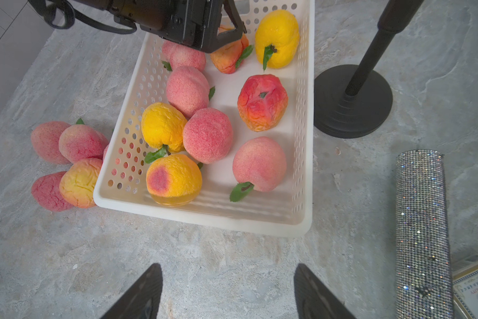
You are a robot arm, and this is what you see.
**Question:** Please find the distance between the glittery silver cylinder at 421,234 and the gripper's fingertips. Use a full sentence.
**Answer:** Distance from the claw tips to the glittery silver cylinder at 421,234 is estimated at 0.219m.

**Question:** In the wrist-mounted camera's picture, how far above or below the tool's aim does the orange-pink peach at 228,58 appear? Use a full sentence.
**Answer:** On the wrist cam picture, the orange-pink peach at 228,58 is away from where the fingers aim, vertically, by 0.108m up.

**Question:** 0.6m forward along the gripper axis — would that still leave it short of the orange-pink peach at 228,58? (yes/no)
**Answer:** No.

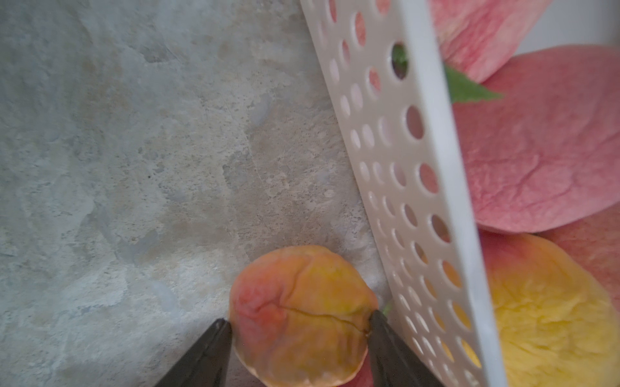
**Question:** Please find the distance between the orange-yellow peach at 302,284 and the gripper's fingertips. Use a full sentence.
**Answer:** Distance from the claw tips to the orange-yellow peach at 302,284 is estimated at 0.019m.

